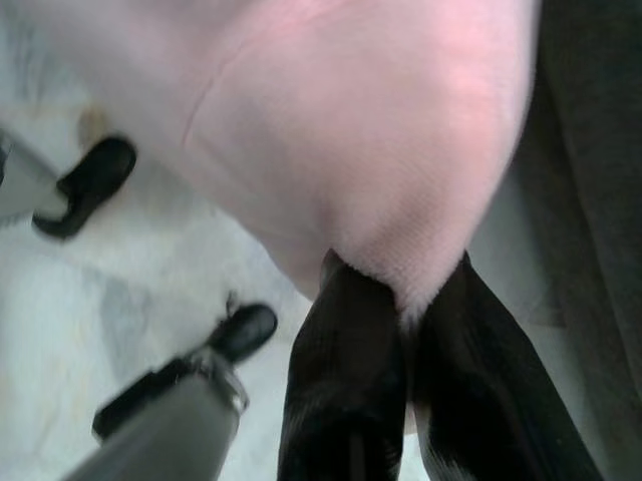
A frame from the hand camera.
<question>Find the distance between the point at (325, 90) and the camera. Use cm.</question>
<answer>Roughly 6.7 cm.</answer>
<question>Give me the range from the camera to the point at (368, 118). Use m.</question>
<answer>Roughly 0.064 m from the viewpoint.</answer>
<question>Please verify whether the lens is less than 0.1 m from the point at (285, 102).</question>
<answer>yep</answer>
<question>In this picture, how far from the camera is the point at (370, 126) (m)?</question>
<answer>0.063 m from the camera.</answer>
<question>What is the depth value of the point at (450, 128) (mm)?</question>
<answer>61 mm, roughly.</answer>
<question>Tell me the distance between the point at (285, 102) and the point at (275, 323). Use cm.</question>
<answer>About 58.0 cm apart.</answer>
